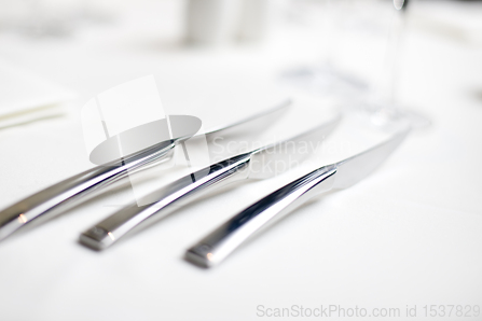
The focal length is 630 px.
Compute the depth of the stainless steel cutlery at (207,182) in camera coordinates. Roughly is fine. 370 mm
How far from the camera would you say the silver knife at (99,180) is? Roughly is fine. 359 mm
